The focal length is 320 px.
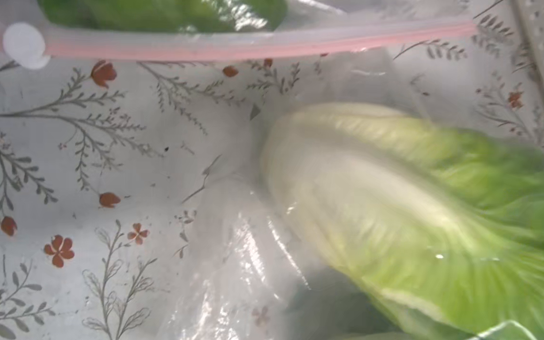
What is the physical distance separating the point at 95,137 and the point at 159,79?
53mm

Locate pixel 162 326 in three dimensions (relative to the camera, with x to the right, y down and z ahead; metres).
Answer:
(-0.068, 0.091, 0.188)

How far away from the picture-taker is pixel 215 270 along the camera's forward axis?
0.656ft

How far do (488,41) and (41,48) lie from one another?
30.2 cm

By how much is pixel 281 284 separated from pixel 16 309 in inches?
6.23

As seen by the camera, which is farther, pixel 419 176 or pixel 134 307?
pixel 134 307

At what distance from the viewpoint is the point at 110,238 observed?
190 mm

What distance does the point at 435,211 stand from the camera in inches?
5.48

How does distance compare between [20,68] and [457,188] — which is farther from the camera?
[20,68]

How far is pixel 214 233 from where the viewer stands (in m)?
0.203

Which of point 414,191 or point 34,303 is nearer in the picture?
point 414,191

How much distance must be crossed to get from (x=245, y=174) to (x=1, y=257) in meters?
0.151

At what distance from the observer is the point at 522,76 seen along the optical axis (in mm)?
272

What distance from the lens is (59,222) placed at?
0.185 metres

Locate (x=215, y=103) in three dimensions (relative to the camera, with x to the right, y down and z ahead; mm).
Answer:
(-38, -40, 216)

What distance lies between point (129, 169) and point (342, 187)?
0.431 ft

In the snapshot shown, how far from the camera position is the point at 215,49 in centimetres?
15.9

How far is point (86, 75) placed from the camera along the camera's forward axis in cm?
20.1

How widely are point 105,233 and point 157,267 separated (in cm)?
3.7

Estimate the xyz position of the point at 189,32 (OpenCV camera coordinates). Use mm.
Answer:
(-39, -59, 155)

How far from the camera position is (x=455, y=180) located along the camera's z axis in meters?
0.147

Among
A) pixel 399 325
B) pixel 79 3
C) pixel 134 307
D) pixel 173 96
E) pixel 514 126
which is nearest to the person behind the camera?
pixel 79 3

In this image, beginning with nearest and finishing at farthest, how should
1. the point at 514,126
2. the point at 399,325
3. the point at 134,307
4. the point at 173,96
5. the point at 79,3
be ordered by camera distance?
the point at 79,3 < the point at 399,325 < the point at 134,307 < the point at 173,96 < the point at 514,126
